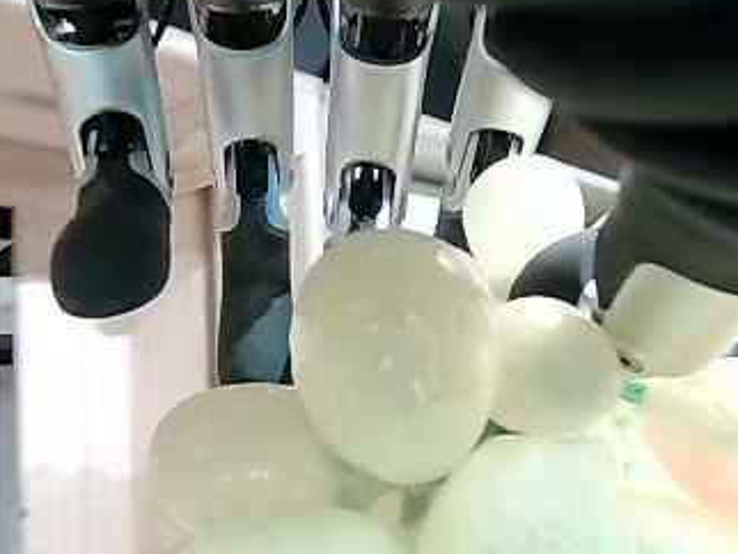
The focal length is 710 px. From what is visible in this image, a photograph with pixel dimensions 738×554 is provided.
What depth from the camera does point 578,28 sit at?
2.70 inches

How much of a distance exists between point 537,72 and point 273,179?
0.078 m

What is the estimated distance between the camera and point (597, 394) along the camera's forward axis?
0.327 feet

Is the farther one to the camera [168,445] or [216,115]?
[216,115]

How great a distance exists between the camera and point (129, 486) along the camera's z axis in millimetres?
326

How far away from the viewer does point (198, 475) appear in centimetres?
9.2

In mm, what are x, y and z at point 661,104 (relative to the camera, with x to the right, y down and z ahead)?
(27, -16, 70)

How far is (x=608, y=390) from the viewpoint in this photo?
3.98 inches

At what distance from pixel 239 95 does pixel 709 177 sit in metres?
0.085

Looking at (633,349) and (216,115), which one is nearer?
(633,349)

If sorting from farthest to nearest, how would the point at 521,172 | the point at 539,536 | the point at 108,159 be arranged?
the point at 521,172 → the point at 108,159 → the point at 539,536

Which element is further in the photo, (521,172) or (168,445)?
(521,172)

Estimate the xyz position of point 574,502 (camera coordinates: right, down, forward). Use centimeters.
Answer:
(2.6, 2.9, 9.0)

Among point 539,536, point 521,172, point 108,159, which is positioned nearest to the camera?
point 539,536

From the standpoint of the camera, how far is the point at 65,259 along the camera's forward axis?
107 mm

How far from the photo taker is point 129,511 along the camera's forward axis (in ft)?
1.064

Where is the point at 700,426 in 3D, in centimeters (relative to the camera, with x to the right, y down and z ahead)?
(4.7, 2.2, 10.4)

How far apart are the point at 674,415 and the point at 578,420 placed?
0.017 metres

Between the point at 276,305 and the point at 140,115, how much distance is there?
0.042 meters

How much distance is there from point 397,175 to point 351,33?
0.030 metres

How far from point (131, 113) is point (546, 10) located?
0.075m

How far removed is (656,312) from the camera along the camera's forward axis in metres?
0.099

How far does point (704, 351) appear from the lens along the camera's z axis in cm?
10.1
